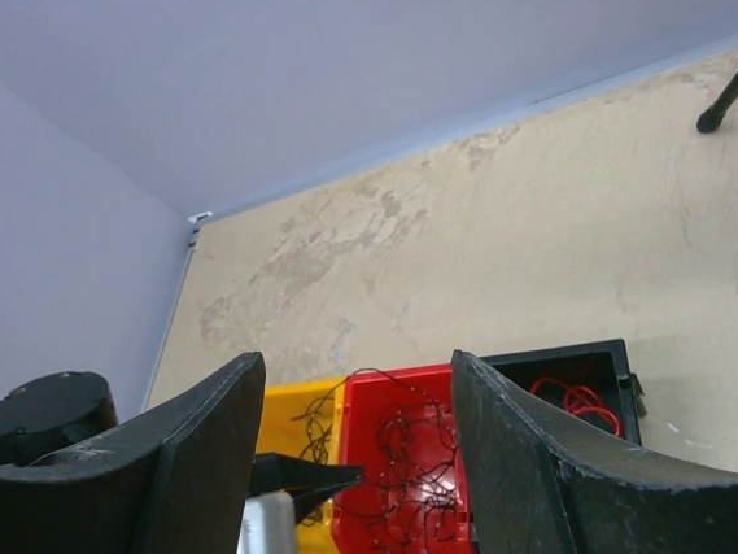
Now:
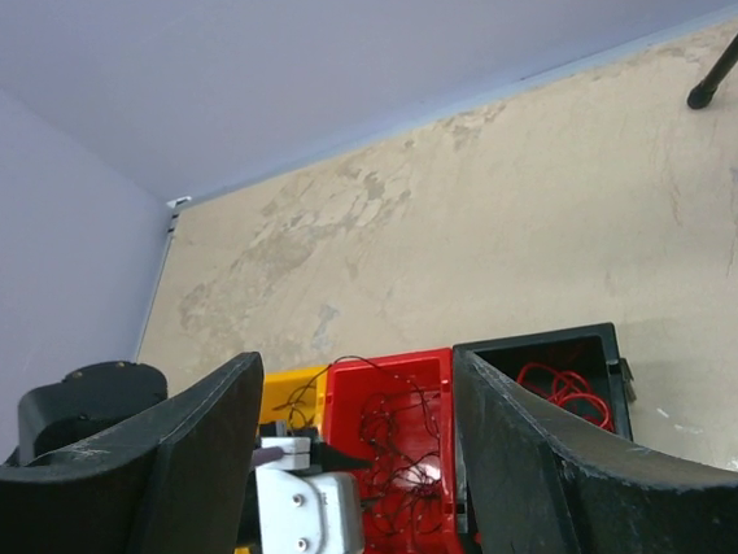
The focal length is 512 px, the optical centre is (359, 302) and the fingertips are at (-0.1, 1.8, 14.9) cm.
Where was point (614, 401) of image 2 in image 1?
[624, 415]
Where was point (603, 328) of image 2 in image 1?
[614, 344]
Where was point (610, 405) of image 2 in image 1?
[621, 419]
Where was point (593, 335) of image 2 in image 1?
[604, 351]
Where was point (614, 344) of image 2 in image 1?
[624, 360]
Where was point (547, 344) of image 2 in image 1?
[559, 359]
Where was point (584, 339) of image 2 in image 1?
[595, 354]
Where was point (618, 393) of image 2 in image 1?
[628, 407]
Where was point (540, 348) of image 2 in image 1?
[552, 363]
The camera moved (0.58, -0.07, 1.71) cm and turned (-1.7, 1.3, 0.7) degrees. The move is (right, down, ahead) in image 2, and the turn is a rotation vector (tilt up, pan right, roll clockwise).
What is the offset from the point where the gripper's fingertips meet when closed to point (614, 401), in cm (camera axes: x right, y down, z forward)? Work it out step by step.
In image 1: (624, 415)
Lens distortion: small
With the camera's turn undone = (624, 415) rotated by (1.7, -1.3, -0.7) degrees = (609, 395)
Shift in y = 395 - 401 = -6 px, too small to triangulate
Depth by eye: about 33.2 cm
Right of the camera: about 16.7 cm
Down from the camera: about 6.5 cm
Offset = (right, down, depth) - fingertips = (16.7, 6.5, 33.2) - (-0.1, 1.8, 14.9) = (16.8, 4.7, 18.3) cm
Between the fingers? no
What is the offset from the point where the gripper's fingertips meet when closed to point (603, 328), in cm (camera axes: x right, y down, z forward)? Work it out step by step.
In image 1: (614, 344)
Lens distortion: small
With the camera's turn undone = (614, 344) rotated by (1.7, -1.3, -0.7) degrees = (600, 325)
Shift in x = 600 - 603 = -3 px, too small to triangulate
Depth by eye: about 35.4 cm
Right of the camera: about 17.1 cm
Down from the camera: about 1.9 cm
Offset = (right, down, depth) - fingertips = (17.1, 1.9, 35.4) - (-0.1, 1.8, 14.9) = (17.2, 0.1, 20.5) cm
Between the fingers? no
